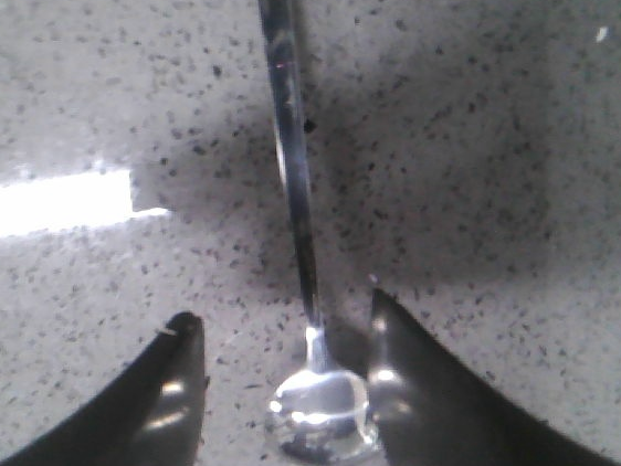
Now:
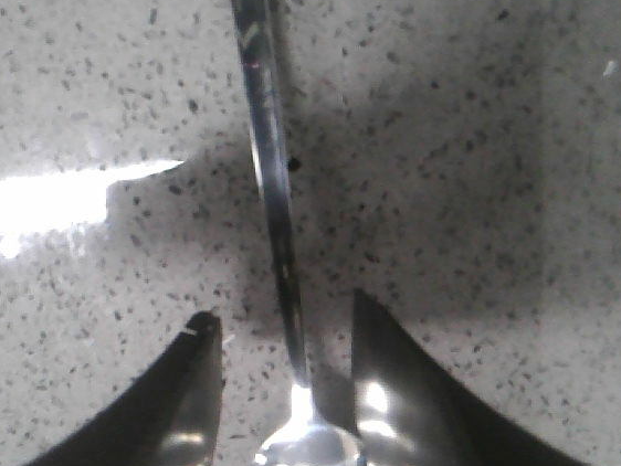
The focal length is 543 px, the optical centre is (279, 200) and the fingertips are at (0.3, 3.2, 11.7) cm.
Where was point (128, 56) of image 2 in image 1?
[159, 26]
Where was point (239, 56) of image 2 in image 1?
[260, 27]
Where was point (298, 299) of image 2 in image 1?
[312, 258]
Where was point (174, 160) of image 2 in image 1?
[198, 122]
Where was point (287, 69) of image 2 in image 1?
[304, 36]
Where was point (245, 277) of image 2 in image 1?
[263, 233]
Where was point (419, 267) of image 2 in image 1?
[424, 223]
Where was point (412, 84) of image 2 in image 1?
[419, 50]
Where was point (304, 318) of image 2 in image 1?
[317, 273]
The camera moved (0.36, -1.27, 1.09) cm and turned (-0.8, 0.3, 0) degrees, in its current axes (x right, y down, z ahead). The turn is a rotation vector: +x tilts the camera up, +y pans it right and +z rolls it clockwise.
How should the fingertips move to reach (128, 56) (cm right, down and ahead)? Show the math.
Match in image 1: (159, 26)
Lens distortion: small
Corrected for the turn = (159, 26) rotated by (0.8, -0.3, 0) degrees = (155, 17)
Parallax in y = 17 - 56 = -39 px
Pixels from centre = 17 - 200 = -183 px
Depth = (focal length * move down - pixels from centre * move ahead) / parallax = (543 * (-1.27) - (-183) * 1.09) / (-39) = (-689.61 - (-199.47)) / (-39) = -490.14 / (-39) = 12.6 cm
Right of the camera = (x - centre x) * depth / focal length = (128 - 279) * 12.6 / 543 = -3.5 cm
Down from the camera = (y - centre y) * depth / focal length = (56 - 200) * 12.6 / 543 = -3.3 cm
Offset = (right, down, depth) - fingertips = (-3.5, -3.3, 12.6) - (0.3, 3.2, 11.7) = (-3.8, -6.5, 0.9) cm
Would the fingertips close on that exact spot? no
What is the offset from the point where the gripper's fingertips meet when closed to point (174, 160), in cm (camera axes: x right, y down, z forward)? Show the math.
Match in image 1: (198, 122)
Lens distortion: small
Corrected for the turn = (198, 122) rotated by (0.8, -0.3, 0) degrees = (195, 114)
Parallax in y = 114 - 160 = -46 px
Pixels from centre = 114 - 200 = -86 px
Depth = (focal length * move down - pixels from centre * move ahead) / parallax = (543 * (-1.27) - (-86) * 1.09) / (-46) = (-689.61 - (-93.74)) / (-46) = -595.87 / (-46) = 13.0 cm
Right of the camera = (x - centre x) * depth / focal length = (174 - 279) * 13.0 / 543 = -2.5 cm
Down from the camera = (y - centre y) * depth / focal length = (160 - 200) * 13.0 / 543 = -1.0 cm
Offset = (right, down, depth) - fingertips = (-2.5, -1.0, 13.0) - (0.3, 3.2, 11.7) = (-2.8, -4.2, 1.3) cm
Would the fingertips close on that exact spot? no
